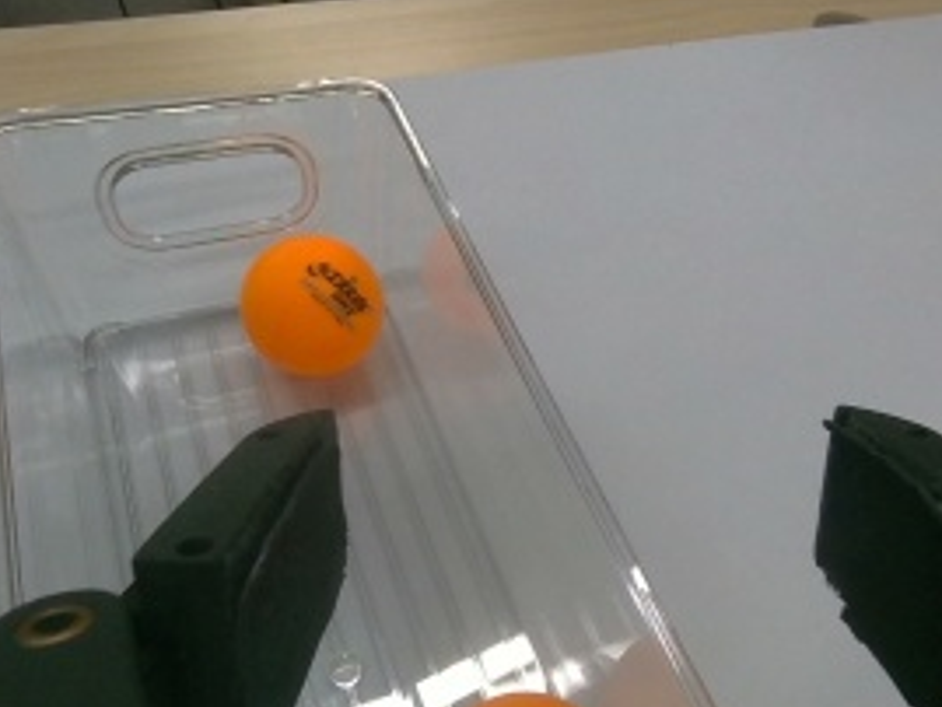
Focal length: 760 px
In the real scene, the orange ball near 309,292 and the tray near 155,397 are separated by 0.058 meters, point to point.
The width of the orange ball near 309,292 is 0.037 meters.
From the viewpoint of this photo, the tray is 0.217 meters away.
